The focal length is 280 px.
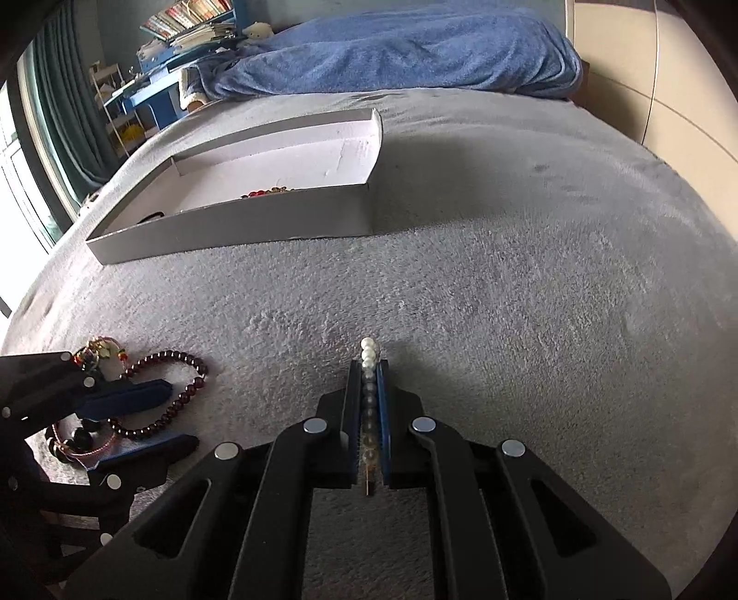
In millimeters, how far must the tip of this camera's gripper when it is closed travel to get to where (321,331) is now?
32

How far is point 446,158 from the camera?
248 mm

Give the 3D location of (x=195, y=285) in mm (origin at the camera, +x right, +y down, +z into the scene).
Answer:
(-112, -12, 164)

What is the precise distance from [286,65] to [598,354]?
1072 millimetres

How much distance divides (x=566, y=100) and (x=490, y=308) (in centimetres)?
97.7

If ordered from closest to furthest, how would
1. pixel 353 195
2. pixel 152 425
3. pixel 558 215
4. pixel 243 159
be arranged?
pixel 152 425
pixel 353 195
pixel 558 215
pixel 243 159

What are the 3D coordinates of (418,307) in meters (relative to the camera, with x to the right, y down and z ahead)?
(0.026, 0.002, 0.136)

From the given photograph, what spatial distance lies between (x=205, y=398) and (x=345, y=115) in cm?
30.4

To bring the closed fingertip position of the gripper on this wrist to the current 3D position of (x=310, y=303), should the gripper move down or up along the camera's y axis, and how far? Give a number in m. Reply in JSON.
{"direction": "up", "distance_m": 0.036}

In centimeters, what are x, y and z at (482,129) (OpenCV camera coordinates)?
(16.4, -24.3, 31.9)

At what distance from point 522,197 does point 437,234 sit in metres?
0.10

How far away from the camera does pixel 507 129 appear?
0.32 meters

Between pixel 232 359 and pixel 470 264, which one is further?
pixel 470 264

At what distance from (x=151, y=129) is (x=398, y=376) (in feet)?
7.46

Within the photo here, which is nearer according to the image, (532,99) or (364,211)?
(364,211)

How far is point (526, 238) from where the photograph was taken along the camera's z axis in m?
0.16

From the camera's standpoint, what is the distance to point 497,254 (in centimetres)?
15.4

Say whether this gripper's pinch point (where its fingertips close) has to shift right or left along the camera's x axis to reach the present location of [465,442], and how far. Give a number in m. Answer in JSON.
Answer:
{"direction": "right", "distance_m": 0.027}

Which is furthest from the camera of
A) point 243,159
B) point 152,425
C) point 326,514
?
point 243,159

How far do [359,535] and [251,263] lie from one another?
0.16 metres

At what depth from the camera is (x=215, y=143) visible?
0.29 meters

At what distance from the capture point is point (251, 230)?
0.17 meters

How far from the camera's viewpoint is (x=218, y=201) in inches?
9.28

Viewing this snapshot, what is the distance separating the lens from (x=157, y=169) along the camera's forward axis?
275mm

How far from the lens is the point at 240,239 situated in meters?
0.18

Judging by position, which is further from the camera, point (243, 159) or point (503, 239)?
point (243, 159)

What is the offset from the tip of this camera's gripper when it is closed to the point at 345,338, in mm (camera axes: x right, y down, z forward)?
(-10, -20, 0)
